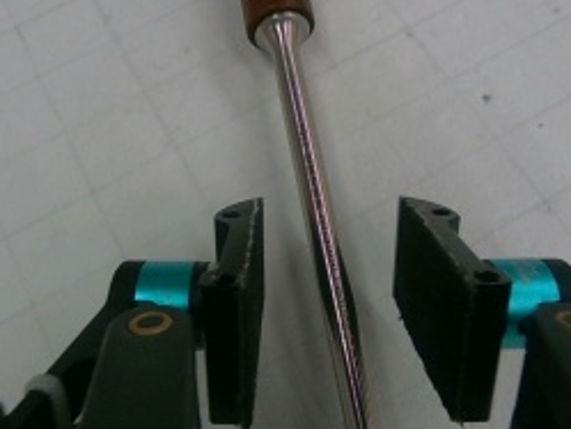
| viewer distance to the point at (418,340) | 87 mm. |
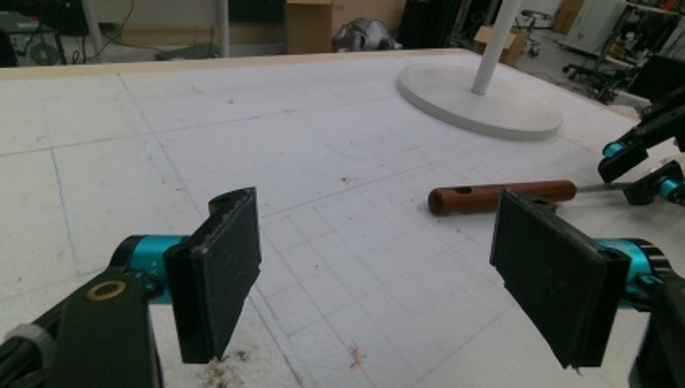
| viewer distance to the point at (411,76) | 458 mm. |
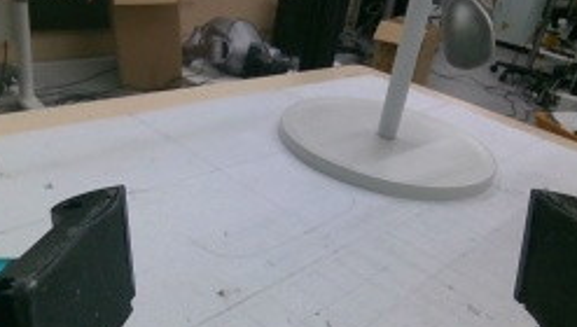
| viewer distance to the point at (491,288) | 316 mm. |
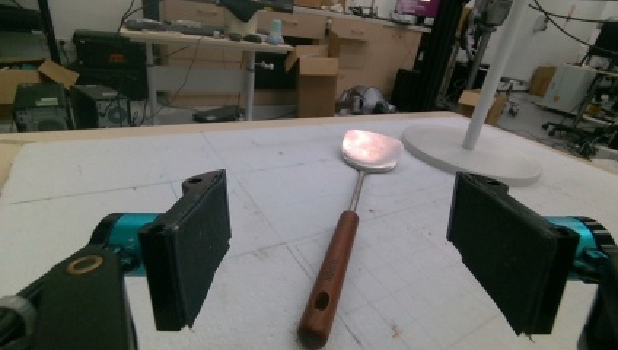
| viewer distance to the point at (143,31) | 1415 mm. |
